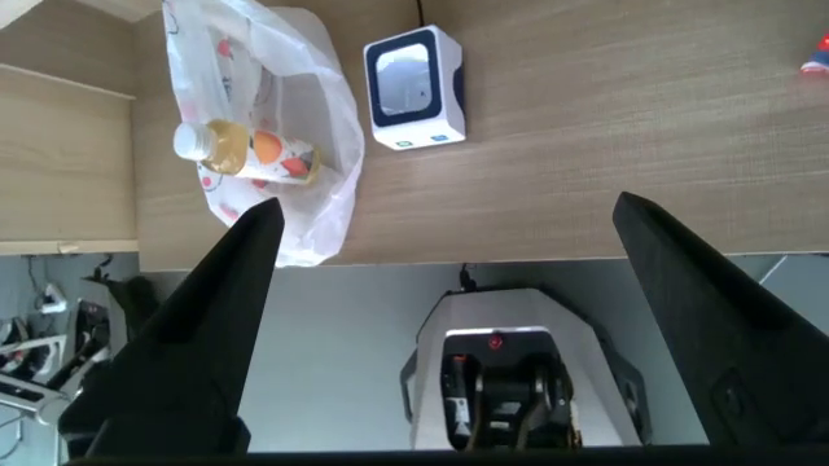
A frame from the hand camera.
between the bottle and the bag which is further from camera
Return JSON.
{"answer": "bag"}
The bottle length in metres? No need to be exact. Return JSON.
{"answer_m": 0.17}
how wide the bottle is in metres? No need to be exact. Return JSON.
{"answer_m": 0.05}
